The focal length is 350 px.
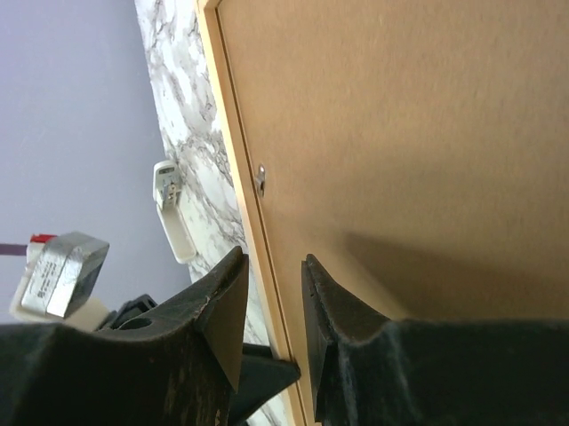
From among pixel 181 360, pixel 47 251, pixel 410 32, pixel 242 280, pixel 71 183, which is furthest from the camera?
pixel 71 183

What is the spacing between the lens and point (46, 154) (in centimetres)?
47.9

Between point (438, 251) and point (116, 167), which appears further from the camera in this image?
point (116, 167)

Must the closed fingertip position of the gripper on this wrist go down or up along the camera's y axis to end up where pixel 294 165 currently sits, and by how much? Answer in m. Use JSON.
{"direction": "up", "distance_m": 0.046}

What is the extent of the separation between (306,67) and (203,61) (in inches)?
6.46

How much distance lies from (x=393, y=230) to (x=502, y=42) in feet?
0.230

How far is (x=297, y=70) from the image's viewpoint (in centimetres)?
15.7

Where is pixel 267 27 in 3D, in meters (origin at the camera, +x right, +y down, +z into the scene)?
(-0.010, -0.092, 0.170)

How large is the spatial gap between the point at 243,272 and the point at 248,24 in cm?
13.4

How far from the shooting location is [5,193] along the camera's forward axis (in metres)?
0.469

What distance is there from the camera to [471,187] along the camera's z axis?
9.2 cm

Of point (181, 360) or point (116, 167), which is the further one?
point (116, 167)

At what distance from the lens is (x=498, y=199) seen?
0.285 ft

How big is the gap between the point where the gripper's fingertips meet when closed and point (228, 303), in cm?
4.2

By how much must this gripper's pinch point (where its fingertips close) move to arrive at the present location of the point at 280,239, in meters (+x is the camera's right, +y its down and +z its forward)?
(0.001, -0.005, 0.073)

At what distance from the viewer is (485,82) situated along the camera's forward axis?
3.42 inches

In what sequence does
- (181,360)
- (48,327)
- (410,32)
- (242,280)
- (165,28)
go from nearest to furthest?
(48,327) → (181,360) → (410,32) → (242,280) → (165,28)

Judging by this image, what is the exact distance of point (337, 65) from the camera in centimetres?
13.3

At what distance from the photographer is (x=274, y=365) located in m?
0.235

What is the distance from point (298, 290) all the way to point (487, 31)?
168mm

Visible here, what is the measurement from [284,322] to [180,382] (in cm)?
18.9

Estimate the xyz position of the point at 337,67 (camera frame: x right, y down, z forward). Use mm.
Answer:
(19, -57, 134)

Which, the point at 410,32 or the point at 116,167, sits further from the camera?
the point at 116,167

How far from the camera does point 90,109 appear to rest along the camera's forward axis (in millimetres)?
489

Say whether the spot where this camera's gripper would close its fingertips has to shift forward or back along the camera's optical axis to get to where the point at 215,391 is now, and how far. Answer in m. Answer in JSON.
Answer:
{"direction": "back", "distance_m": 0.055}

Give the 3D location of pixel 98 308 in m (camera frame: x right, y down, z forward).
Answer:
(-0.124, 0.061, 0.227)

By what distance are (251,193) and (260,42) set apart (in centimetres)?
9.3
